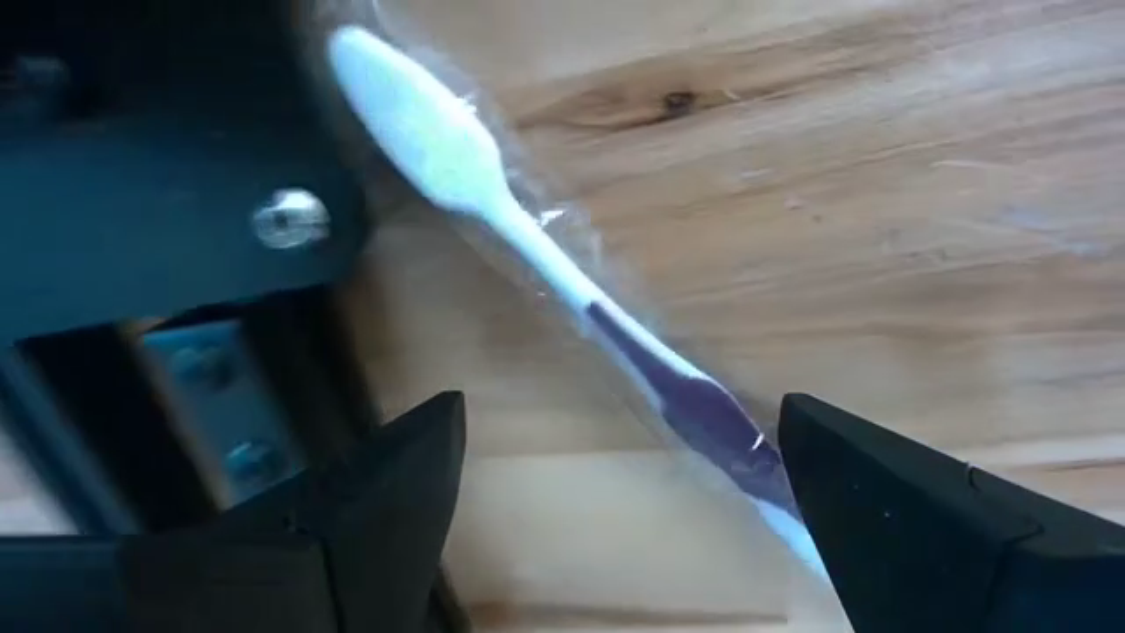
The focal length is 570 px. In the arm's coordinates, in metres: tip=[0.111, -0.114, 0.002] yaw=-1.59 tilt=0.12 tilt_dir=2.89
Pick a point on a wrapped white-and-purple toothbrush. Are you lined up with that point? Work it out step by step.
Wrapped white-and-purple toothbrush: at (528, 247)
Where the gripper would land: (617, 398)
Error right in the image ≈ -0.017 m
Error up in the image ≈ 0.034 m
Image right, in the arm's axes = (cos(yaw), sin(yaw)) = (cos(-1.59), sin(-1.59)) = (-0.019, -1.000)
Image up, in the arm's axes = (-sin(yaw), cos(yaw)) = (1.000, -0.019)
Move = error right × image right + error up × image up = -0.017 × (-0.019, -1.000) + 0.034 × (1.000, -0.019) = (0.034, 0.016) m
New position = tip + move = (0.111, -0.114) + (0.034, 0.016) = (0.145, -0.098) m
Length of the move = √(0.034² + 0.016²) = 0.038 m
Lined up (within 0.02 m)? 0.038 ≥ 0.02, so no
